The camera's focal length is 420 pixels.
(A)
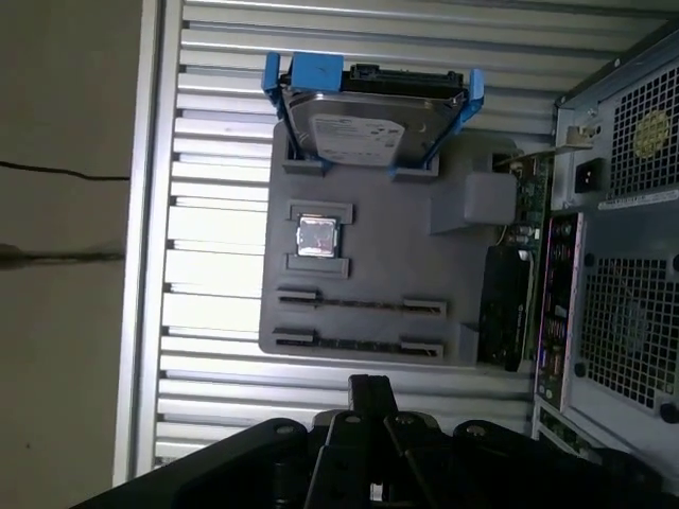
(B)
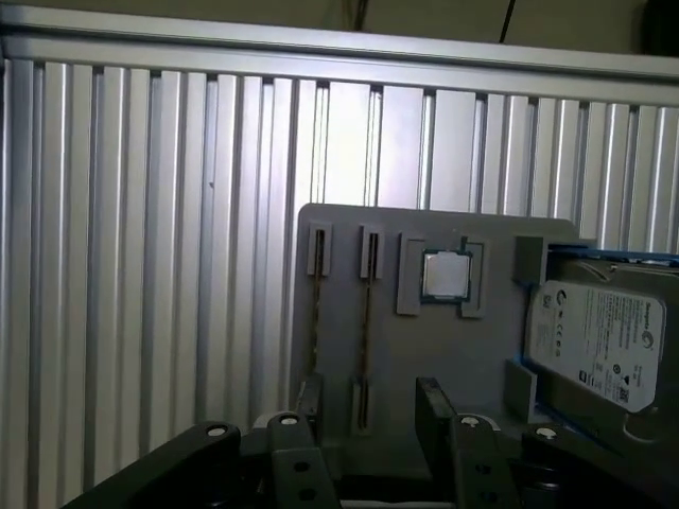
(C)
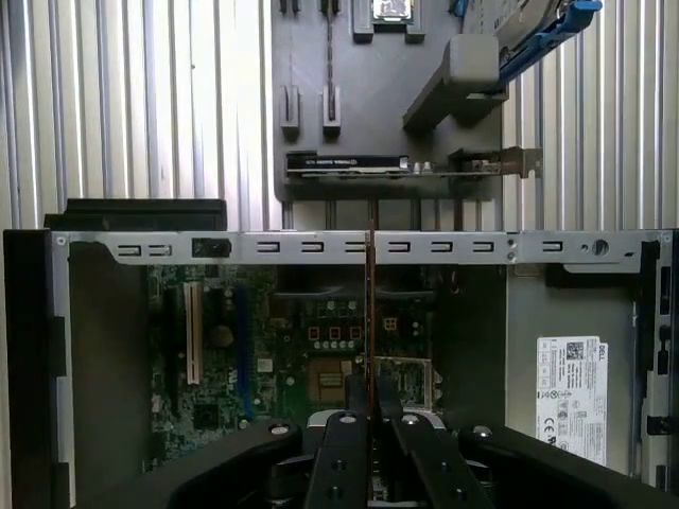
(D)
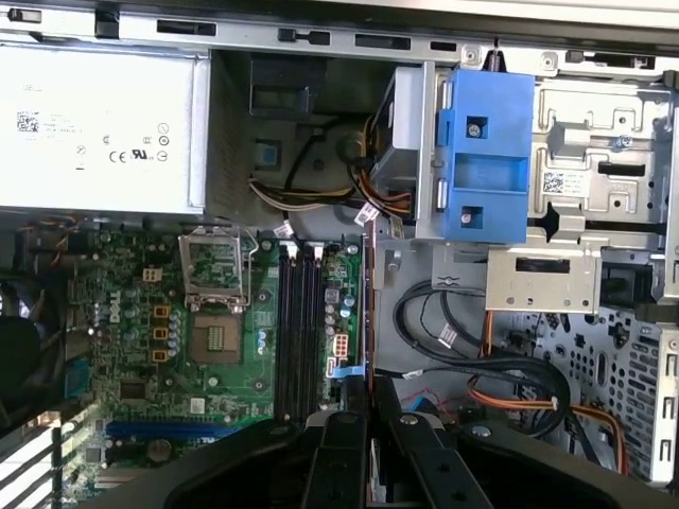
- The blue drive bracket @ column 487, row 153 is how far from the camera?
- Approximately 201 millimetres.
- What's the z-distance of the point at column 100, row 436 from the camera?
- Approximately 349 millimetres.
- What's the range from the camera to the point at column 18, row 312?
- Approximately 250 millimetres.
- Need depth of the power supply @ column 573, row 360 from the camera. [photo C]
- Approximately 239 millimetres.
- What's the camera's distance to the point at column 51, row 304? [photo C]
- Approximately 210 millimetres.
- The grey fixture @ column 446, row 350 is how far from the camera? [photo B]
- Approximately 308 millimetres.
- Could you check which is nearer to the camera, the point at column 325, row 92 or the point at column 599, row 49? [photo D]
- The point at column 599, row 49.
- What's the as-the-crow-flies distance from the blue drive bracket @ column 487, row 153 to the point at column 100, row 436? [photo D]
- Approximately 369 millimetres.
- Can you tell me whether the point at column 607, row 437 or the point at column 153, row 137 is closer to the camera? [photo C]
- The point at column 607, row 437.
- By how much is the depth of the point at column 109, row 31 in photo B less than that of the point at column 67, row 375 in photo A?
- 884 millimetres.
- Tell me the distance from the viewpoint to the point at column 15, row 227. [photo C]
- Approximately 367 millimetres.
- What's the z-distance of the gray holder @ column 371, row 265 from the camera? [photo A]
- Approximately 368 millimetres.
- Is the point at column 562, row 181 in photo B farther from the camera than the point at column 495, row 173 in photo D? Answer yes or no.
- Yes.
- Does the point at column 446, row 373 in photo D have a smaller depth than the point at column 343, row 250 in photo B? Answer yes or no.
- No.
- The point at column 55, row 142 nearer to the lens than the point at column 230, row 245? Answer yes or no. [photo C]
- No.
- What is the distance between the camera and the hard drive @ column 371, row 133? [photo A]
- Approximately 273 millimetres.
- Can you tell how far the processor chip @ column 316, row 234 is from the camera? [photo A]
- Approximately 357 millimetres.
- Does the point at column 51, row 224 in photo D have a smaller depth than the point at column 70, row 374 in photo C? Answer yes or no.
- No.
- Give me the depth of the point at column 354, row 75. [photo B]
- Approximately 302 millimetres.
